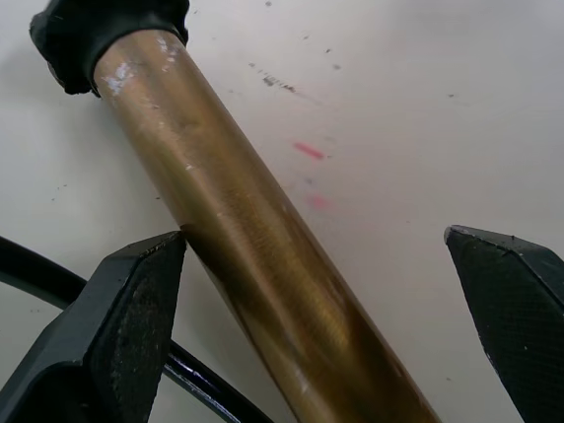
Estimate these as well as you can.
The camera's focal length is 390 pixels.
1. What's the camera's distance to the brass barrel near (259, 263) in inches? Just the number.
3.5
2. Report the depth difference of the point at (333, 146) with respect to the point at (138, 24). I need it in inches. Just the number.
1.6
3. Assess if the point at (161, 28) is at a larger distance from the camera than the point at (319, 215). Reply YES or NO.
NO
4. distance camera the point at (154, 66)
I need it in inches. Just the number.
3.9
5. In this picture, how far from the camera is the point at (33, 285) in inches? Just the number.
3.8
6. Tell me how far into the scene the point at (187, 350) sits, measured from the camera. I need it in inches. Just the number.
3.9
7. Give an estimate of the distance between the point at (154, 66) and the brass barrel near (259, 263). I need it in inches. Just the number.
2.3
